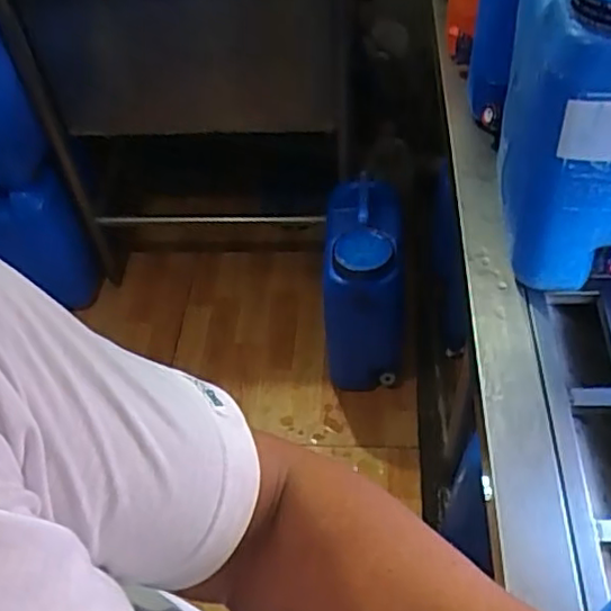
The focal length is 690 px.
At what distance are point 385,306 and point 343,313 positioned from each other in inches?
4.72

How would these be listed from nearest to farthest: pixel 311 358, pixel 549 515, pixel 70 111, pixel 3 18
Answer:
pixel 549 515
pixel 3 18
pixel 70 111
pixel 311 358

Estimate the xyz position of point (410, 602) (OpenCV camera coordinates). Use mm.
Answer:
(46, 131, 302)

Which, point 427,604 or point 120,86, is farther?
point 120,86

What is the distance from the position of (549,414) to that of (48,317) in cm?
76.4

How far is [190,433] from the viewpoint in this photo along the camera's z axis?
0.31 meters

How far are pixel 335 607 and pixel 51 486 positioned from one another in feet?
0.47

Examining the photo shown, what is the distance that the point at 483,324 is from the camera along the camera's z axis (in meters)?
1.01

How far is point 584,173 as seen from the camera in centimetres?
81.8

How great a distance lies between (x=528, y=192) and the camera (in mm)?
928

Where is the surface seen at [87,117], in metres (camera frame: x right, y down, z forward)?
(-0.490, -0.422, 1.565)

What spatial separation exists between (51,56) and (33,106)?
127mm

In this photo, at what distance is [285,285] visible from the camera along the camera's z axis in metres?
1.78

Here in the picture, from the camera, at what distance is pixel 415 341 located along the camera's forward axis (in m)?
1.87

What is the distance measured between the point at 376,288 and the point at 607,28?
780 mm

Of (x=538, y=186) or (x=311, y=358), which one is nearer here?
(x=538, y=186)

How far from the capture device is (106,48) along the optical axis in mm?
1396

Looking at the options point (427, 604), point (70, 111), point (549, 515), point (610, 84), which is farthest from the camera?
point (70, 111)

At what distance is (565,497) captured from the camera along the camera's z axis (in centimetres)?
81.6

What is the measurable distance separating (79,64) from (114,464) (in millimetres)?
1370

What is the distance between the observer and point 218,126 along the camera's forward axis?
1541 mm

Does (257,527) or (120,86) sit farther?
(120,86)

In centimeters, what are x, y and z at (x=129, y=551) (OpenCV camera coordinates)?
(-7.2, 10.1, 28.3)
